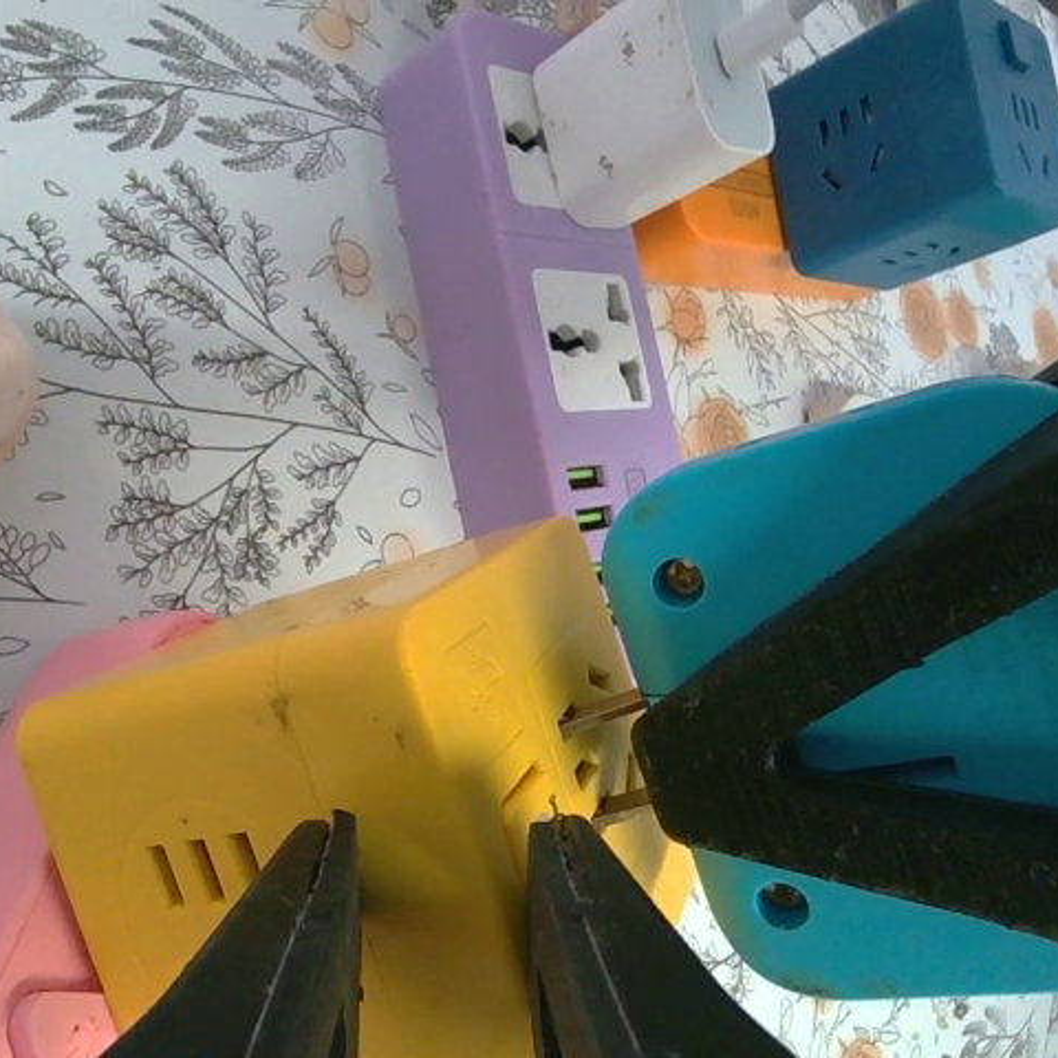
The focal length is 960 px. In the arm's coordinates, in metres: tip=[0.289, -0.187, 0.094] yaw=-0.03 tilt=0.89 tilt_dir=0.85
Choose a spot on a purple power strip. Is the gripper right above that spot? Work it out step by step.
Purple power strip: at (486, 241)
Going straight down, the gripper lands at: (441, 871)
Offset right in the picture ≈ 0.069 m
Offset up in the picture ≈ 0.121 m
Picture right, in the arm's axes = (cos(yaw), sin(yaw)) = (cos(-0.03), sin(-0.03)) = (1.000, -0.030)
Picture up, in the arm's axes = (-sin(yaw), cos(yaw)) = (0.030, 1.000)
Move = offset right × picture right + offset up × picture up = 0.069 × (1.000, -0.030) + 0.121 × (0.030, 1.000) = (0.073, 0.119) m
New position = tip + move = (0.289, -0.187) + (0.073, 0.119) = (0.362, -0.068) m
Length of the move = √(0.073² + 0.119²) = 0.140 m
Lined up (within 0.02 m)? 0.140 ≥ 0.02, so no
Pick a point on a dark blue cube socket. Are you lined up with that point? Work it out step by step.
Dark blue cube socket: at (922, 164)
Going straight down, the gripper lands at: (441, 871)
Offset right in the picture ≈ 0.181 m
Offset up in the picture ≈ 0.159 m
Picture right, in the arm's axes = (cos(yaw), sin(yaw)) = (cos(-0.03), sin(-0.03)) = (1.000, -0.030)
Picture up, in the arm's axes = (-sin(yaw), cos(yaw)) = (0.030, 1.000)
Move = offset right × picture right + offset up × picture up = 0.181 × (1.000, -0.030) + 0.159 × (0.030, 1.000) = (0.186, 0.154) m
New position = tip + move = (0.289, -0.187) + (0.186, 0.154) = (0.475, -0.033) m
Length of the move = √(0.186² + 0.154²) = 0.241 m
Lined up (within 0.02 m)? 0.241 ≥ 0.02, so no
